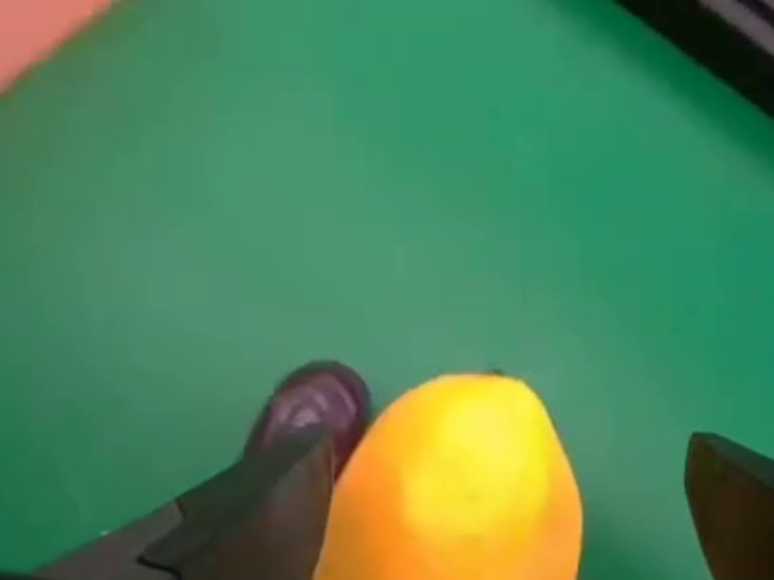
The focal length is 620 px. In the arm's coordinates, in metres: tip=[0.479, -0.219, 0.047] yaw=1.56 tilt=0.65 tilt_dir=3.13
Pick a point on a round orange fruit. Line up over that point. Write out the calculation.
Round orange fruit: at (445, 573)
Spot straight below the gripper: (520, 449)
Offset right in the image ~ -0.013 m
Offset up in the image ~ -0.021 m
Image right, in the arm's axes = (cos(yaw), sin(yaw)) = (cos(1.56), sin(1.56)) = (0.011, 1.000)
Image up, in the arm's axes = (-sin(yaw), cos(yaw)) = (-1.000, 0.011)
Move = offset right * image right + offset up * image up = -0.013 * (0.011, 1.000) + (-0.021) * (-1.000, 0.011) = (0.021, -0.013) m
Target = tip + move = (0.479, -0.219) + (0.021, -0.013) = (0.500, -0.232) m
Length of the move = sqrt(0.021**2 + (-0.013)**2) = 0.025 m
Lined up before moving (within 0.02 m)? 0.025 >= 0.02, so no
